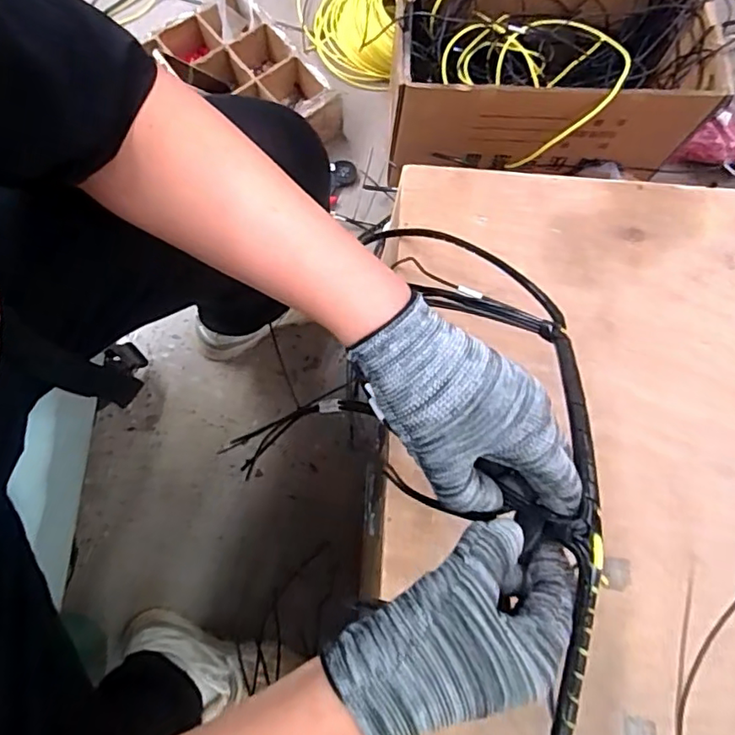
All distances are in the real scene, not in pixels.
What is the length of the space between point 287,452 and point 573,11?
0.728 m

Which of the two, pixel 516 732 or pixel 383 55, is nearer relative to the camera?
pixel 516 732

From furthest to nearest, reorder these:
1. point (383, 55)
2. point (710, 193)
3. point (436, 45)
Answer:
1. point (383, 55)
2. point (436, 45)
3. point (710, 193)

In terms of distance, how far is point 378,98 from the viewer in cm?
89.4

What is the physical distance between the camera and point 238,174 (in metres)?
0.293

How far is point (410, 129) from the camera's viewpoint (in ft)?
2.401

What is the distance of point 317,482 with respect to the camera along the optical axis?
0.791 m

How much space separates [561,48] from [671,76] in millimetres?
150

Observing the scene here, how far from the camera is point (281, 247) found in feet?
0.961

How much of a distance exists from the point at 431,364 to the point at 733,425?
1.232 ft

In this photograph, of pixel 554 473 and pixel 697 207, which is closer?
pixel 554 473

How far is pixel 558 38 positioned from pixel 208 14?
21.07 inches

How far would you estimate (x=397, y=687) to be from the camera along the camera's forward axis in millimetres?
281

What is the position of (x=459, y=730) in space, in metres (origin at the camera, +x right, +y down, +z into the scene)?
(0.064, 0.260, 0.476)

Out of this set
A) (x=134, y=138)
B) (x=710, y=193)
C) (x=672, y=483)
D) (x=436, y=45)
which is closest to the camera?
(x=134, y=138)

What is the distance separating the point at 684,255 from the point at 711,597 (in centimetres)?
29.4

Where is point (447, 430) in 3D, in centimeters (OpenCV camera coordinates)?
(3.8, 2.7, 29.5)

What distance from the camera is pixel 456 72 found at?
2.456 ft

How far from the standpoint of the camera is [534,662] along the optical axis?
29.9 centimetres

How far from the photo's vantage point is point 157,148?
285 millimetres

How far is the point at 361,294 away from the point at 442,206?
30.7cm

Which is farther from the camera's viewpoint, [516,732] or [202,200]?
[516,732]

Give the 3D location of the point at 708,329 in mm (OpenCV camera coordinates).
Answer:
(310, -43, 549)
